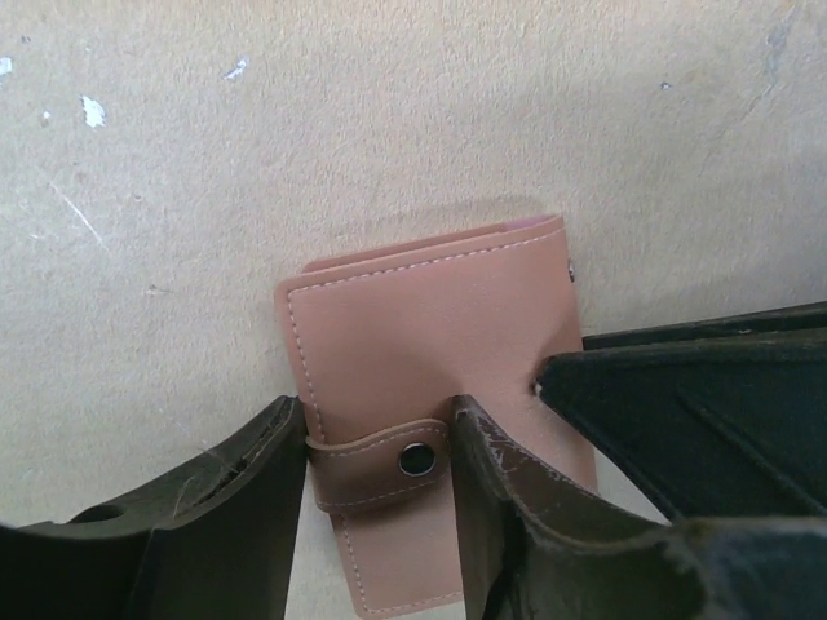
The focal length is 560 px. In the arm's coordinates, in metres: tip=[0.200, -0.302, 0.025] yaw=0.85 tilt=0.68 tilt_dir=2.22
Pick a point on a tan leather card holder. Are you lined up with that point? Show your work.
Tan leather card holder: pixel (428, 319)
Spot straight below the gripper: (378, 409)
Gap right in the picture ≈ 0.013 m
Gap up in the picture ≈ 0.025 m
Picture right, in the arm's axes = (cos(yaw), sin(yaw)) = (cos(0.85), sin(0.85)) = (0.660, 0.751)
Picture up, in the arm's axes = (-sin(yaw), cos(yaw)) = (-0.751, 0.660)
Move = gap right * picture right + gap up * picture up = 0.013 * (0.660, 0.751) + 0.025 * (-0.751, 0.660) = (-0.010, 0.026) m
Target = tip + move = (0.200, -0.302) + (-0.010, 0.026) = (0.190, -0.276) m
Distance to move = sqrt((-0.010)^2 + 0.026^2) = 0.028 m
Lined up (within 0.02 m)? 0.028 >= 0.02, so no
